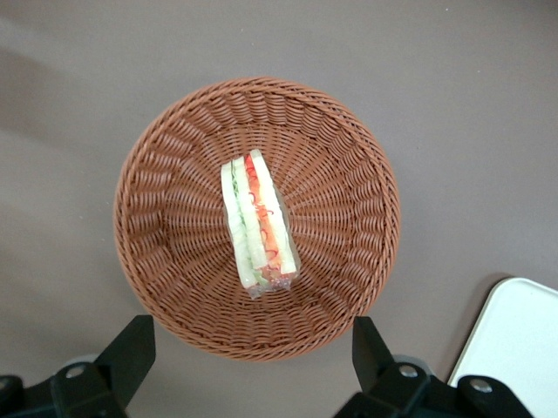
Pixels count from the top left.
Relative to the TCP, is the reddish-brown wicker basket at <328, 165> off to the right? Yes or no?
Yes

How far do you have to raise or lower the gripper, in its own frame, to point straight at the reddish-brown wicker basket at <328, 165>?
6.9 cm up

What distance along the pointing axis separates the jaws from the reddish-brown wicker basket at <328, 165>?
23.4 cm

